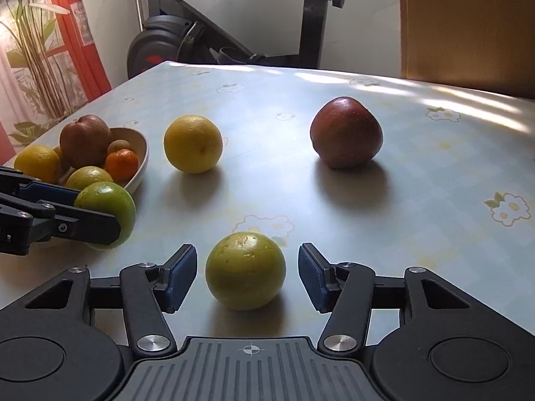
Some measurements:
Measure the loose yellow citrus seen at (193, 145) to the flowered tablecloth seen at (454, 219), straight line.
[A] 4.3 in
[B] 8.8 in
B
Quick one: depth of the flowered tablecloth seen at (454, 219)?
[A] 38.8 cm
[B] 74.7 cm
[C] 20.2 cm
C
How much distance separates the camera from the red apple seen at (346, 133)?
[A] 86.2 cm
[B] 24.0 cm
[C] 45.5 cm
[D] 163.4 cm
B
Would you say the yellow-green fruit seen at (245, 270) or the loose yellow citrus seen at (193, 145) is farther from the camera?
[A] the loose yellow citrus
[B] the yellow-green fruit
A
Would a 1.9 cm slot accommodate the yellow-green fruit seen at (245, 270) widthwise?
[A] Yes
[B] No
B
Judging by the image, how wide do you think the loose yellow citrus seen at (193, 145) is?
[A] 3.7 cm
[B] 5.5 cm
B
